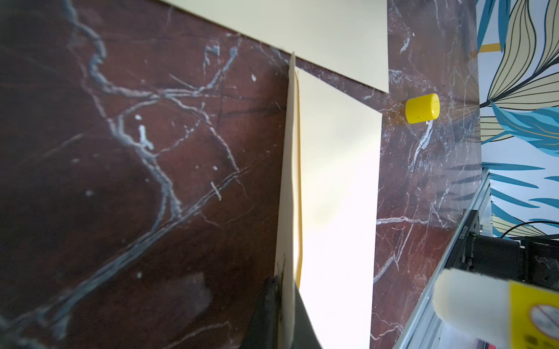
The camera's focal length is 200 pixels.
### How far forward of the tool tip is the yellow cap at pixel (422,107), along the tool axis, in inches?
5.9 in.

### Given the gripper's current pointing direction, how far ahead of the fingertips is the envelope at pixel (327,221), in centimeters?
4.6 cm.

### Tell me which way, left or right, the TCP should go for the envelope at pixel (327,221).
Right.

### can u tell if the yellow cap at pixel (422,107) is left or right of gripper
Right.

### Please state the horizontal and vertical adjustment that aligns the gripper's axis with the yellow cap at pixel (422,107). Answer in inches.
Right: 5.9 in; up: 2.1 in.

